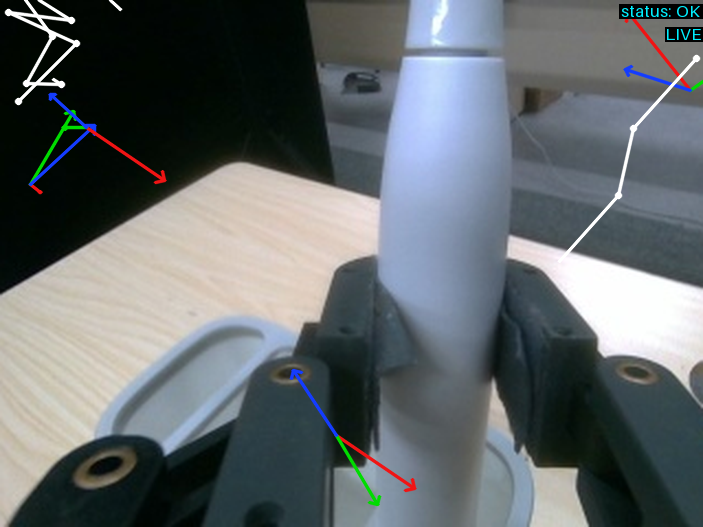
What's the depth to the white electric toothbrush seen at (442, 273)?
Looks like 83 millimetres.
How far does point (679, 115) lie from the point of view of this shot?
Approximately 1886 millimetres.
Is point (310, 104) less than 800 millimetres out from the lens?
No.
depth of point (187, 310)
About 396 millimetres.
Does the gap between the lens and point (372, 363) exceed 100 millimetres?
No.
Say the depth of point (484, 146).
It's roughly 79 millimetres from the lens.
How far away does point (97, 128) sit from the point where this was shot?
The camera is 851 millimetres from point (97, 128).
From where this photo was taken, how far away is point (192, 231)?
Somewhere near 485 millimetres.
